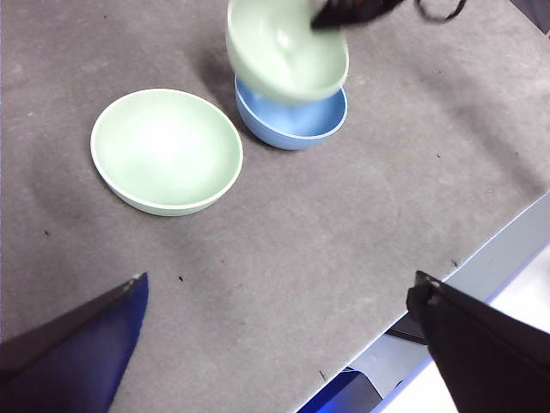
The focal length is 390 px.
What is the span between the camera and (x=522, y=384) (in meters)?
0.080

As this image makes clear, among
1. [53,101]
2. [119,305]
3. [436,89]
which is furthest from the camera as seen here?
[436,89]

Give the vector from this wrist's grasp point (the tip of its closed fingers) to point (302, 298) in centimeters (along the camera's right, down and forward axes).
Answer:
(2.1, 6.5, 26.2)

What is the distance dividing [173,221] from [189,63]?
0.738 feet

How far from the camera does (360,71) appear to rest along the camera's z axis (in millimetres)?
594

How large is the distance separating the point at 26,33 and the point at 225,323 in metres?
0.398

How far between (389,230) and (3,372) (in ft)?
1.433

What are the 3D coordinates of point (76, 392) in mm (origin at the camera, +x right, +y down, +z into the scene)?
(-47, 43, 90)

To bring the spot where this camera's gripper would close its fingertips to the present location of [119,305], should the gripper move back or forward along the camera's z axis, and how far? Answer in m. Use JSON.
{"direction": "back", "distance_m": 0.026}

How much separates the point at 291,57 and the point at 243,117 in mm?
95

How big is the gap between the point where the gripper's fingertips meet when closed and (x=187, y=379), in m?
0.243

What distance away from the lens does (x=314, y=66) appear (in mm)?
458

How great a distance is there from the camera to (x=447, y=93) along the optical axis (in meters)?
0.634

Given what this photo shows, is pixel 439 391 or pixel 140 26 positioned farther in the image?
pixel 140 26

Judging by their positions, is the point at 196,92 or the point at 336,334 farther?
the point at 196,92

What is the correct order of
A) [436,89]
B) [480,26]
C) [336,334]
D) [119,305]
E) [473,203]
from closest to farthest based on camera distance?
[119,305] → [336,334] → [473,203] → [436,89] → [480,26]

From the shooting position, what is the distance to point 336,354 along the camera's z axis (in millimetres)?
378

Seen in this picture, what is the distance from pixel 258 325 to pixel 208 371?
0.194 feet

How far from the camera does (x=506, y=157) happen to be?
60.0cm

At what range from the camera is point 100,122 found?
35.7cm

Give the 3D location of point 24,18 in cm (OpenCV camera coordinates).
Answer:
(-30.1, -22.1, 45.6)

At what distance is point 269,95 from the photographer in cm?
40.5

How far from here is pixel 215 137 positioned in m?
0.418

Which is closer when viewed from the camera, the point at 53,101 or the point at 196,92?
the point at 53,101

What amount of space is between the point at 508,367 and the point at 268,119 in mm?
433

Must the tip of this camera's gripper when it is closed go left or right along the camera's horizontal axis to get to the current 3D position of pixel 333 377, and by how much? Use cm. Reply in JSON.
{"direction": "right", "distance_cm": 4.8}

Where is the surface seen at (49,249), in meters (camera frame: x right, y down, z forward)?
(-0.204, 0.038, 0.346)
